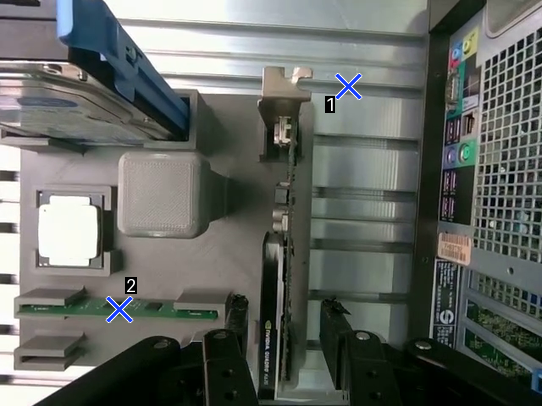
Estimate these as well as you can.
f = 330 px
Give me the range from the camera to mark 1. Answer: About 25 cm
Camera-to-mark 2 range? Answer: About 23 cm
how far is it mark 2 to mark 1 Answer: About 23 cm
